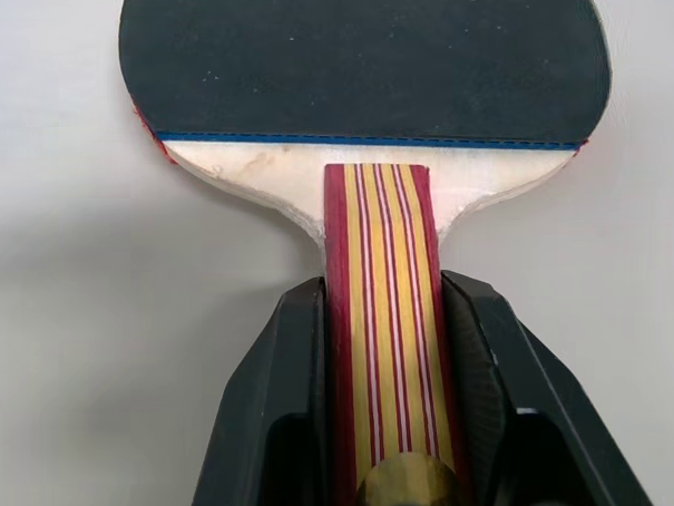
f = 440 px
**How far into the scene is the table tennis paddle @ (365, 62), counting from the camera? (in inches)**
Somewhere near 4.6 in.

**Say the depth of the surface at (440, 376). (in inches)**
Around 3.0 in.

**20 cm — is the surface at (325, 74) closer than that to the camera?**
Yep.

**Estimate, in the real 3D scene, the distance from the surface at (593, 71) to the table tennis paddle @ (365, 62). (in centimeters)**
Estimated: 6.7 cm.

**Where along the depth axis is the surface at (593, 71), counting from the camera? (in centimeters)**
Roughly 12.5 cm.

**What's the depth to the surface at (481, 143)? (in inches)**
4.4 in, roughly.

